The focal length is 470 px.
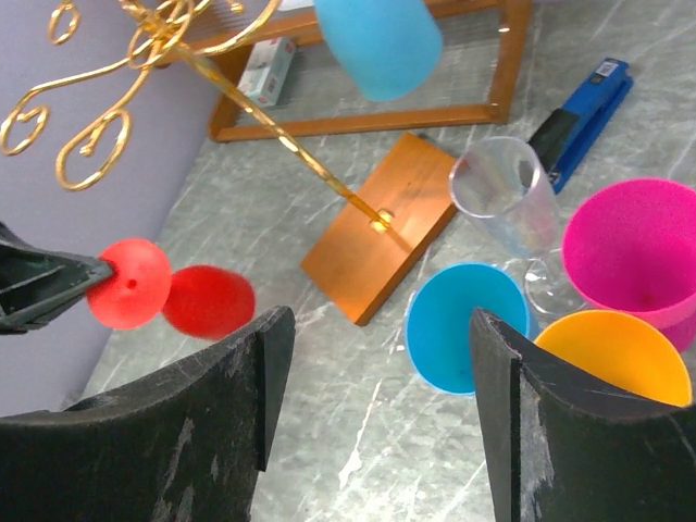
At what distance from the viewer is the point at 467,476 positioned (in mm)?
413

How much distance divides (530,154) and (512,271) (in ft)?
0.71

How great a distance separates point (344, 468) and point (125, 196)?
556 millimetres

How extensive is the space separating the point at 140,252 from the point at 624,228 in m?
0.38

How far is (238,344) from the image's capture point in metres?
0.11

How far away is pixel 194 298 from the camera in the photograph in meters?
0.48

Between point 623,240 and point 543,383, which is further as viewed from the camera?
point 623,240

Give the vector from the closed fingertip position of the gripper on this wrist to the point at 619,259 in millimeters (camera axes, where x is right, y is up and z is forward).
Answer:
(179, 19, 162)

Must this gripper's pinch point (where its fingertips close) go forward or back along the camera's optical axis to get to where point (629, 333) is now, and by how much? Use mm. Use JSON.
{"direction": "forward", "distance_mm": 102}

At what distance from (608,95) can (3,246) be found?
546 millimetres

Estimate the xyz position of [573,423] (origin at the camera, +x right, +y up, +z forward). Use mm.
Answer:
(30, -22, 59)

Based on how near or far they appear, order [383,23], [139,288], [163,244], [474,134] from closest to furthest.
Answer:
[383,23]
[139,288]
[474,134]
[163,244]

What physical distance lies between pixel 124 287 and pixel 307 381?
22.6 centimetres

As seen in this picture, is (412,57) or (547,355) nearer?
(547,355)

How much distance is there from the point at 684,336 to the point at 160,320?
0.67 meters

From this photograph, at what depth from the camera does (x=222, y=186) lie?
76.8 centimetres

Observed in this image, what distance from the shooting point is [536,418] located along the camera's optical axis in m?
0.08

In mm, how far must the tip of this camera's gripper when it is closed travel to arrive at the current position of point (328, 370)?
402

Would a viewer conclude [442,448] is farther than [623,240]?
Yes

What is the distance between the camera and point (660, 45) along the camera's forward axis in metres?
0.44

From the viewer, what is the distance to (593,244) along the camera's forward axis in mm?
293

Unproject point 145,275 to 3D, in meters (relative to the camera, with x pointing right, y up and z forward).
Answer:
(-0.167, -0.012, 0.411)

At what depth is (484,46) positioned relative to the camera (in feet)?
1.87

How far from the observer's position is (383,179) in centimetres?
56.1

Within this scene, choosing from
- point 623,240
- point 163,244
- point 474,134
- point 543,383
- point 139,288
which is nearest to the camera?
point 543,383

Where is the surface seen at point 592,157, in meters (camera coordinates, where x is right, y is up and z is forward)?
(0.244, 0.104, 0.446)

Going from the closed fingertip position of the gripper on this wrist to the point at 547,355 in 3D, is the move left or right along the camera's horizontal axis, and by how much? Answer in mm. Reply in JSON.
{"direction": "right", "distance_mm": 31}
